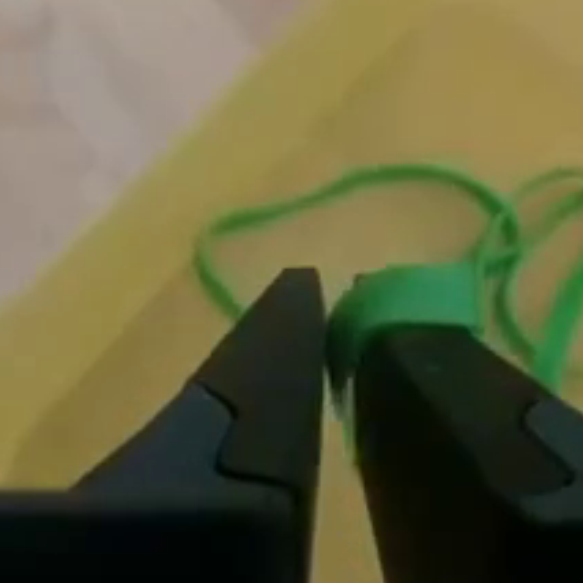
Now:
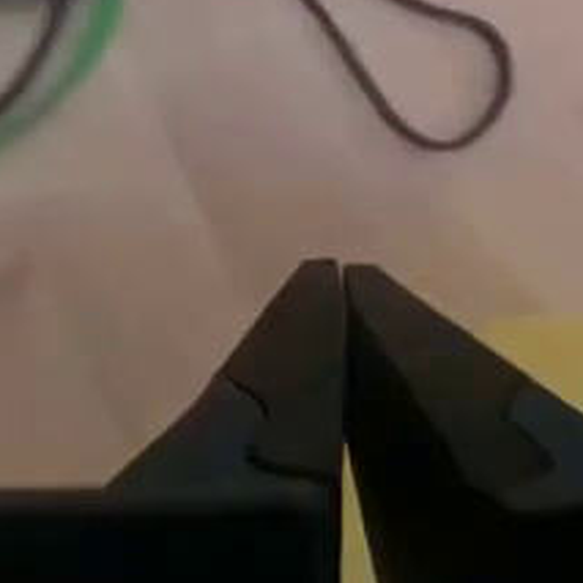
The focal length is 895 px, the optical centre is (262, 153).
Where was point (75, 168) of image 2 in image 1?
out of view
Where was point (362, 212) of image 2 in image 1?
out of view
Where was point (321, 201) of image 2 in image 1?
out of view
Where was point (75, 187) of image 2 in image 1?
out of view
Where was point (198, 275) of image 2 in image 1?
out of view
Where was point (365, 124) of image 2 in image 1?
out of view
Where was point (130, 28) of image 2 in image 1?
out of view
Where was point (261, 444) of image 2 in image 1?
on the gripper
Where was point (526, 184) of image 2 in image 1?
out of view
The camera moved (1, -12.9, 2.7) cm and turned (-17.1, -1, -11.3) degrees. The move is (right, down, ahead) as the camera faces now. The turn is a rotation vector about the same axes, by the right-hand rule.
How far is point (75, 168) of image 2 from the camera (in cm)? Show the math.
Match in image 1: out of view, so can't triangulate
Depth ≈ 17.2 cm
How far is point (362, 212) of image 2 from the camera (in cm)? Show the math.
Match in image 1: out of view, so can't triangulate
Depth ≈ 17.8 cm
